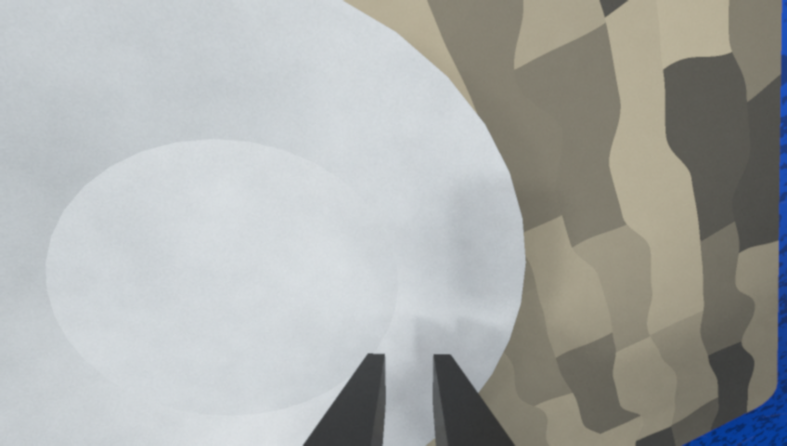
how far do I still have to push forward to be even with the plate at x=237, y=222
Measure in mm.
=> 33mm
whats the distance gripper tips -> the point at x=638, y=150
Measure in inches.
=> 5.1in
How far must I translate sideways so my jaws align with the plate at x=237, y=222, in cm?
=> left: 5.9cm
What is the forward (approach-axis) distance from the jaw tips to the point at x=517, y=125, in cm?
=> 5.2cm
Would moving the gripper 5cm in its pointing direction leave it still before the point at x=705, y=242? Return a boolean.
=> true
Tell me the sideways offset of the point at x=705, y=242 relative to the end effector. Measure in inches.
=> right: 5.6in
